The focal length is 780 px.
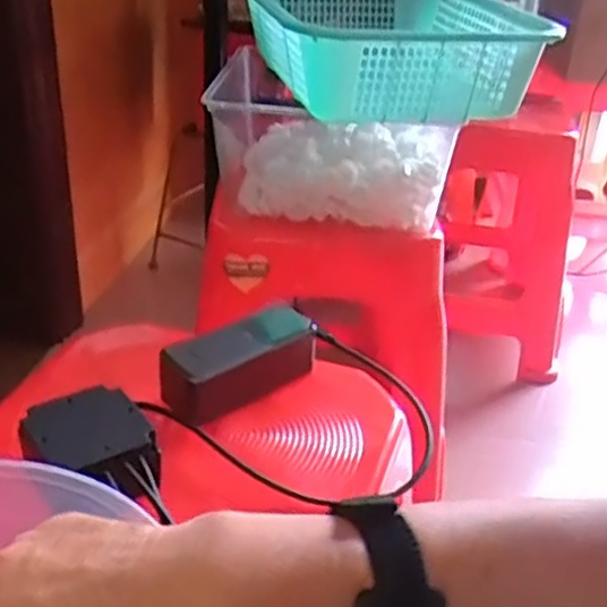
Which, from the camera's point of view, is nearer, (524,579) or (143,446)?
(524,579)

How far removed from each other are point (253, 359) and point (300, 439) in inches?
3.14

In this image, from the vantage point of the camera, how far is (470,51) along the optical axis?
80.7cm

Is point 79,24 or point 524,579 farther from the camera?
point 79,24

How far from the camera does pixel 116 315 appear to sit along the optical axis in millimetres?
2030

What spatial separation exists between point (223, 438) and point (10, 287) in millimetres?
1021

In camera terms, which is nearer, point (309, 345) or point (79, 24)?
point (309, 345)

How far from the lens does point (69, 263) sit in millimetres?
1545

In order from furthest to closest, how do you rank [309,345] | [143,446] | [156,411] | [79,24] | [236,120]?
[79,24], [236,120], [309,345], [156,411], [143,446]

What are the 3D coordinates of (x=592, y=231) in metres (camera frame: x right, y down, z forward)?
(0.705, -0.175, 1.873)

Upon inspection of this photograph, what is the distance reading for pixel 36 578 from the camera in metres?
0.294

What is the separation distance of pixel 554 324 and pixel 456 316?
23.6 centimetres

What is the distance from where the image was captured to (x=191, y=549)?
29.8 cm

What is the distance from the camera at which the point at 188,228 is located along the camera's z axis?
191.2 cm

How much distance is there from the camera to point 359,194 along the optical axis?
951 mm

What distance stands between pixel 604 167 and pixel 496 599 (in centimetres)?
193.0

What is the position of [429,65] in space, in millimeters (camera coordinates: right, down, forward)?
(132, -250, 812)

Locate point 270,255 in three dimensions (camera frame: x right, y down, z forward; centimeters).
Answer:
(-4.1, -5.9, 95.8)

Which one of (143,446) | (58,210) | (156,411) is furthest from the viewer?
(58,210)

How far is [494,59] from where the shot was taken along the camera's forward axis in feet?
2.733

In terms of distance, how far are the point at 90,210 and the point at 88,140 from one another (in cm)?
18.3

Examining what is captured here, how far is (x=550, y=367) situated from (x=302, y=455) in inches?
40.28

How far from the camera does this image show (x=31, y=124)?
140.2 centimetres
